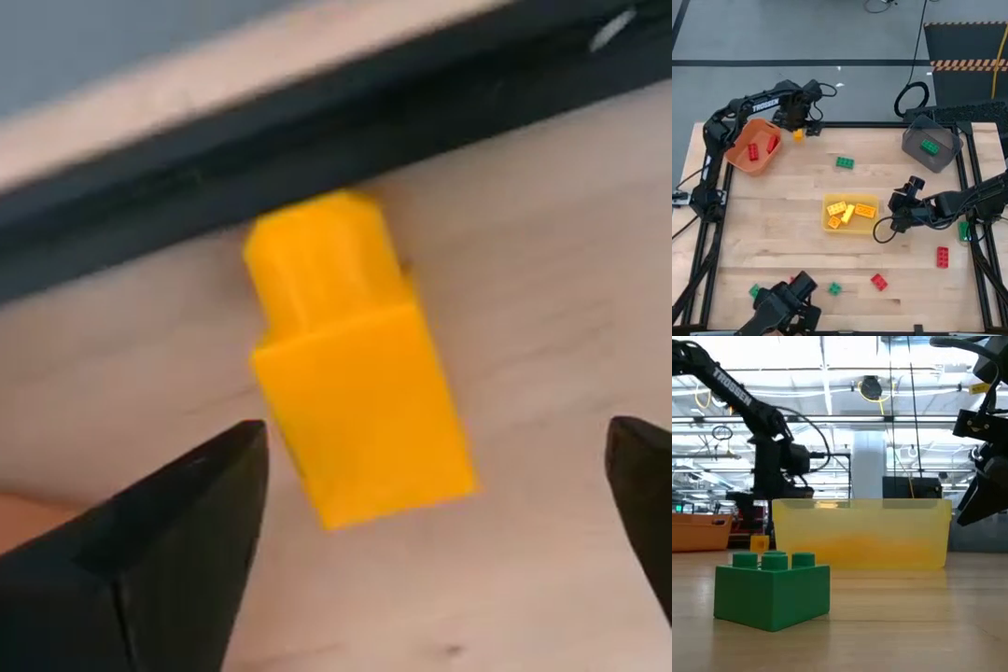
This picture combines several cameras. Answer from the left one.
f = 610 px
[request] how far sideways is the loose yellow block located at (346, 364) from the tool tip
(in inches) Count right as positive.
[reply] -0.6
